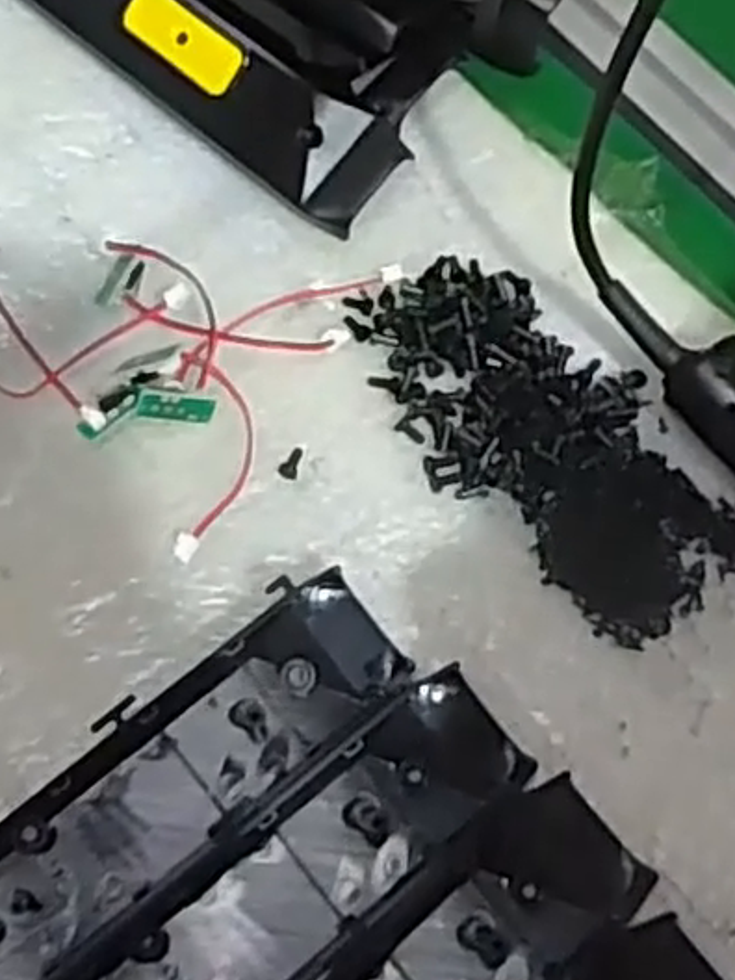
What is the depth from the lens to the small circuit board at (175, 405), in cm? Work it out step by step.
Opposite edges: (135, 402), (215, 411)
True span across the line of sight ≈ 3.1 cm
Span in pixels = √((215 - 135)² + (411 - 402)²) = 81 px
Focal length ≈ 1200 px
Distance = focal length · true span / span in pixels = 1200 · 3.1 / 81 = 45.9 cm
